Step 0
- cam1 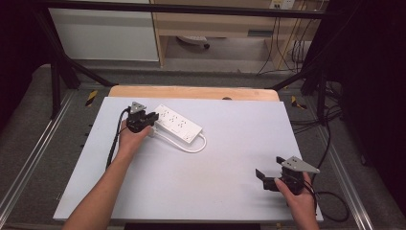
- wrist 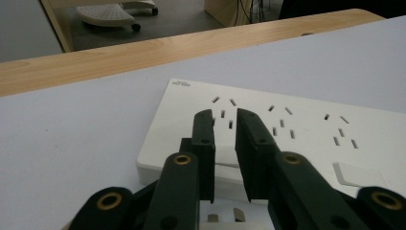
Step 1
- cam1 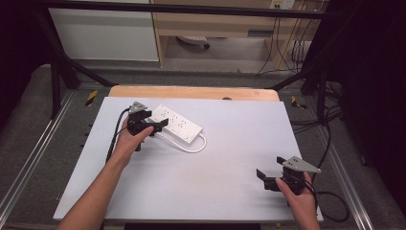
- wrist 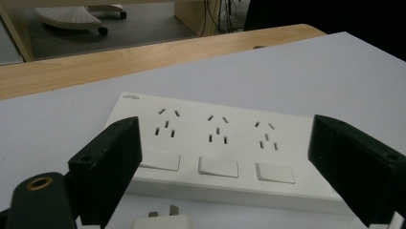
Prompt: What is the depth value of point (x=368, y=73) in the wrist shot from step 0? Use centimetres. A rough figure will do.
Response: 25 centimetres.

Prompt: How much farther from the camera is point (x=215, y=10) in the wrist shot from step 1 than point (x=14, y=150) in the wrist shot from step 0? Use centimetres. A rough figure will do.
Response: 134 centimetres.

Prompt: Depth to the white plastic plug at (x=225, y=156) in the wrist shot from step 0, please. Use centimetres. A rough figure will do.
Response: 13 centimetres.

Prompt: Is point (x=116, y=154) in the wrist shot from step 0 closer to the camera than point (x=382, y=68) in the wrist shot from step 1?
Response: Yes.

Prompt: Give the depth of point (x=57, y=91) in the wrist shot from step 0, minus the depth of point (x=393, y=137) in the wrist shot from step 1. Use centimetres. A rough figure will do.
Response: -6 centimetres.

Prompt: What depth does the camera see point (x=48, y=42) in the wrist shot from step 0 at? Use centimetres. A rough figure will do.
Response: 106 centimetres.

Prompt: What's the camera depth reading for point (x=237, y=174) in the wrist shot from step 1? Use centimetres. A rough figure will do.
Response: 15 centimetres.

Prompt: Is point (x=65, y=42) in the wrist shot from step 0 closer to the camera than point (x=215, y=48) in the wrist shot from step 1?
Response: No.

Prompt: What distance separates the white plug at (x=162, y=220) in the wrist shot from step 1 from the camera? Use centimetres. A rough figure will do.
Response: 12 centimetres.

